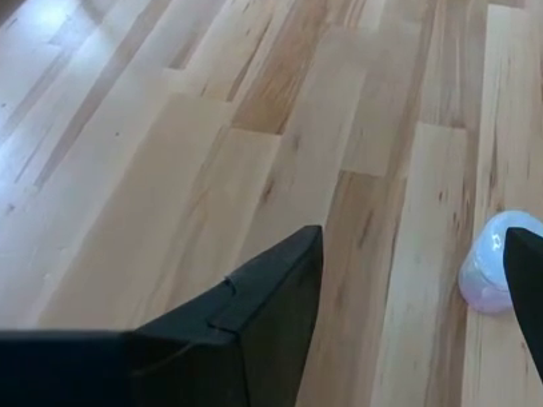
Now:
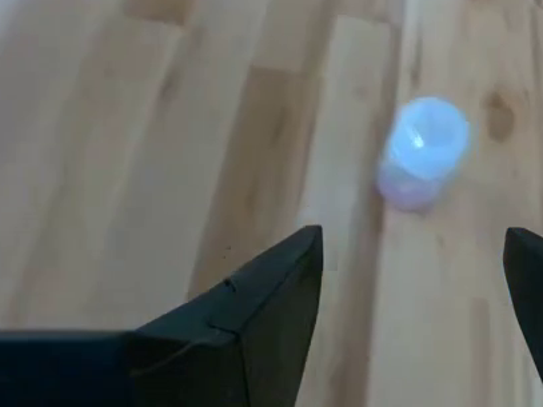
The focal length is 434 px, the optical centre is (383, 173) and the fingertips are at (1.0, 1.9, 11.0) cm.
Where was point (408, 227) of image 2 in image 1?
[490, 331]
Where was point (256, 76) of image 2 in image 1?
[345, 180]
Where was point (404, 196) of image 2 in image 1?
[485, 300]
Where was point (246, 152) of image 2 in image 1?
[336, 253]
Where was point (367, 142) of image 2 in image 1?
[449, 244]
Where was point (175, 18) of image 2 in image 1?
[275, 128]
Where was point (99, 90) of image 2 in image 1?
[211, 195]
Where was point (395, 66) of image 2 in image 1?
[473, 169]
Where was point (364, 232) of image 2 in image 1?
[448, 336]
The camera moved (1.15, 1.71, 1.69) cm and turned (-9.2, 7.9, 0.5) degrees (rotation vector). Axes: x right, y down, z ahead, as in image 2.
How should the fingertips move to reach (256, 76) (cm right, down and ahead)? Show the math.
In image 1: (345, 180)
Lens distortion: small
With the camera's turn undone = (345, 180) rotated by (9.2, -7.9, -0.5) degrees = (282, 110)
Shift in y = 110 - 76 = 34 px
Pixels from centre = 110 - 173 = -63 px
Depth = (focal length · move down - pixels from centre · move ahead) / shift = (434 · 1.71 - (-63) · 1.69) / 34 = (742.14 - (-106.47)) / 34 = 848.61 / 34 = 25.0 cm
Right of the camera = (x - centre x) · depth / focal length = (256 - 383) · 25.0 / 434 = -7.3 cm
Down from the camera = (y - centre y) · depth / focal length = (76 - 173) · 25.0 / 434 = -5.6 cm
From the fingertips = (right, down, depth) - fingertips = (-7.3, -5.6, 25.0) - (1.0, 1.9, 11.0) = (-8.3, -7.5, 14.0) cm
If I closed now, would that point be between the fingertips? no
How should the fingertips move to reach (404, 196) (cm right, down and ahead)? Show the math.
In image 1: (485, 300)
Lens distortion: small
With the camera's turn undone = (485, 300) rotated by (9.2, -7.9, -0.5) degrees = (422, 225)
Shift in y = 225 - 196 = 29 px
Pixels from centre = 225 - 173 = 52 px
Depth = (focal length · move down - pixels from centre · move ahead) / shift = (434 · 1.71 - 52 · 1.69) / 29 = (742.14 - 87.88) / 29 = 654.26 / 29 = 22.6 cm
Right of the camera = (x - centre x) · depth / focal length = (404 - 383) · 22.6 / 434 = 1.1 cm
Down from the camera = (y - centre y) · depth / focal length = (196 - 173) · 22.6 / 434 = 1.2 cm
From the fingertips = (right, down, depth) - fingertips = (1.1, 1.2, 22.6) - (1.0, 1.9, 11.0) = (0.1, -0.7, 11.6) cm
If I closed now, would that point be between the fingertips? no
